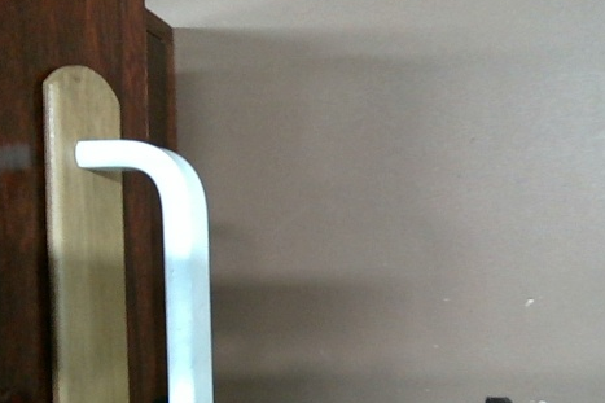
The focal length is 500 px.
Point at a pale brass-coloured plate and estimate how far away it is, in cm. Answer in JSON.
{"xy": [86, 245], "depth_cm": 14.3}
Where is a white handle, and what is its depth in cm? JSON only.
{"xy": [166, 167], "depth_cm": 13.4}
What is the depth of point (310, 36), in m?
0.280
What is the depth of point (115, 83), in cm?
16.0
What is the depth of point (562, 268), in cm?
26.3
